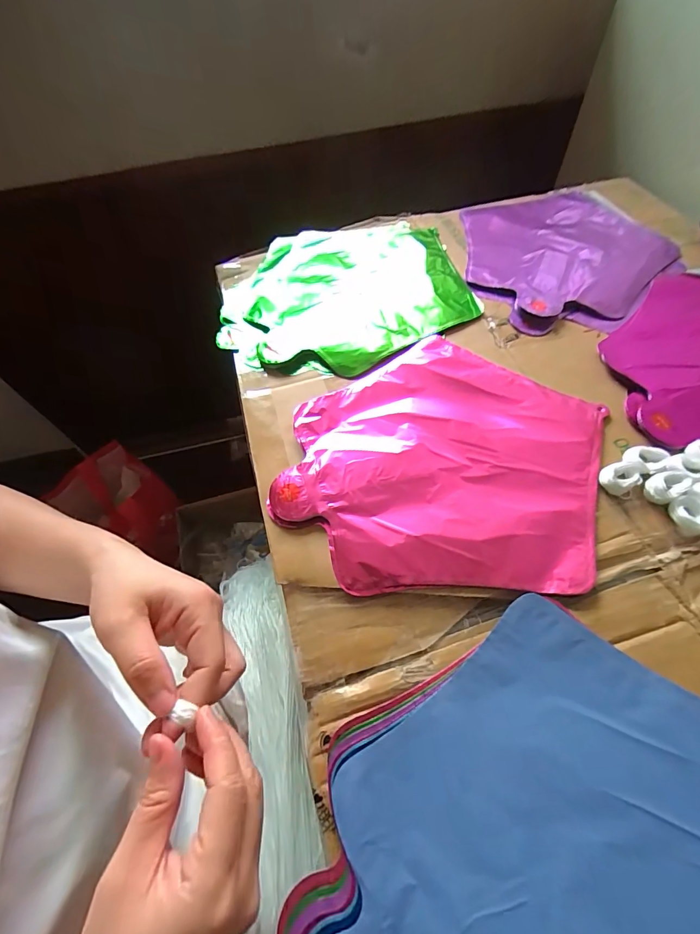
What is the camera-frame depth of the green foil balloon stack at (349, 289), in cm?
42.8
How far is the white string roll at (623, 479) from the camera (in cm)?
29.2
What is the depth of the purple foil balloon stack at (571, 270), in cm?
44.8
